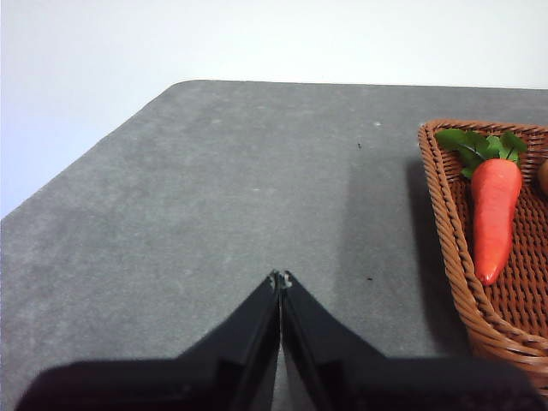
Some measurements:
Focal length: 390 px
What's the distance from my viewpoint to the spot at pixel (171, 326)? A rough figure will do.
About 26 centimeters
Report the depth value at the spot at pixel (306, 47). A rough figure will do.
About 71 centimeters
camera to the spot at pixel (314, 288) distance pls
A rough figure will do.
About 29 centimeters
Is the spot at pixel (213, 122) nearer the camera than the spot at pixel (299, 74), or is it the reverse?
The spot at pixel (213, 122)
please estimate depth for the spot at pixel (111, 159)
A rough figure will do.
About 47 centimeters
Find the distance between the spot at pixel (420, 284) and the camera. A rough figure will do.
About 29 centimeters
